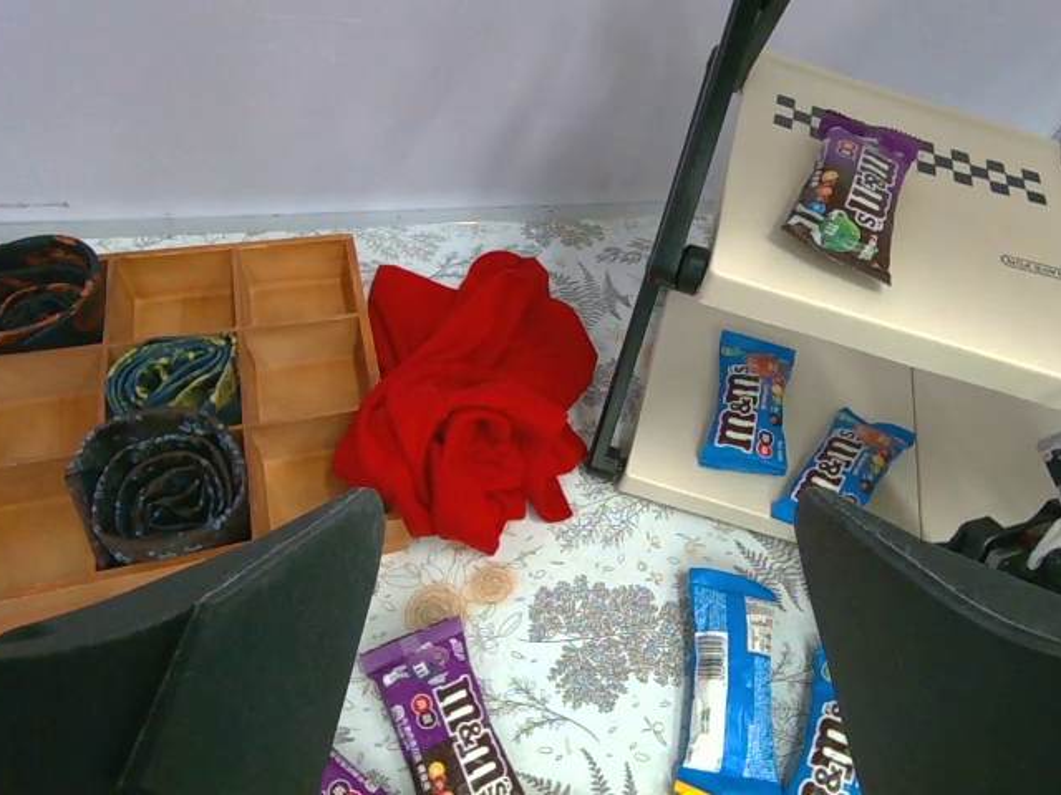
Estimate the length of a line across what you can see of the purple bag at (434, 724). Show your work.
Real size ≈ 5.1 cm
Edge pixels: (398, 738), (485, 706)
Size in pixels = √((485 − 398)² + (738 − 706)²) = 93 px
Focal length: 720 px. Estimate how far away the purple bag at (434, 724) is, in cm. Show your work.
Depth = focal length × real size ÷ size in pixels = 720 × 5.1 ÷ 93 = 39.5 cm
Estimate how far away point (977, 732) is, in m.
0.079
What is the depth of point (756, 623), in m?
0.474
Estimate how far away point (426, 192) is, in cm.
67.3
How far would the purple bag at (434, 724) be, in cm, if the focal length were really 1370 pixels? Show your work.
Depth = focal length × real size ÷ size in pixels = 1370 × 5.1 ÷ 93 = 75.1 cm
